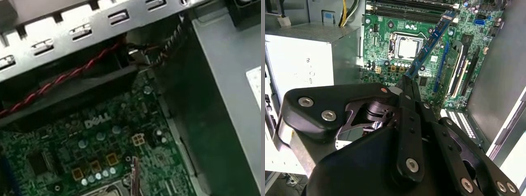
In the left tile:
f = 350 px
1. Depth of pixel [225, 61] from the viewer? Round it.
0.21 meters
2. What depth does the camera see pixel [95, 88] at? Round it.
0.21 meters
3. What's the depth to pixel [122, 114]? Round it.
0.35 meters
